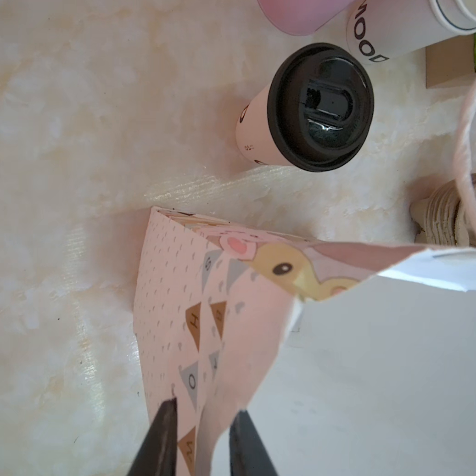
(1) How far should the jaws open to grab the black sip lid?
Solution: 0.083 metres
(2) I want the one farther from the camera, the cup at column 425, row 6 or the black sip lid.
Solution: the cup
